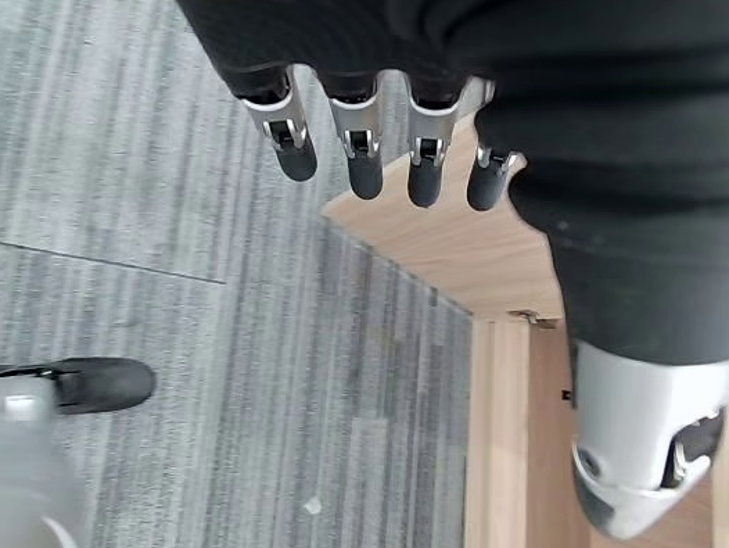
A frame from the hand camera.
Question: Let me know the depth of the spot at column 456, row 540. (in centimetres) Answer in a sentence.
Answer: The distance from the camera to the spot at column 456, row 540 is 81.6 cm.

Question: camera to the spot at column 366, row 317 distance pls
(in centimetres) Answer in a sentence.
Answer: The spot at column 366, row 317 has a depth from the camera of 76.0 cm.

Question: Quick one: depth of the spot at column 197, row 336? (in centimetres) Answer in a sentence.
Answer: In this image, the depth of the spot at column 197, row 336 is roughly 60.8 cm.

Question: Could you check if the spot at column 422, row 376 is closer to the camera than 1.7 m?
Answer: yes

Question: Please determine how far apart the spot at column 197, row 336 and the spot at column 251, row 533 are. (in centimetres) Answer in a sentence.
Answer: The distance of the spot at column 197, row 336 from the spot at column 251, row 533 is about 29.3 cm.

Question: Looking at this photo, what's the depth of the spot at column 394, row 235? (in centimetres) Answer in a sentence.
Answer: The spot at column 394, row 235 appears at a camera distance of 67.8 cm.

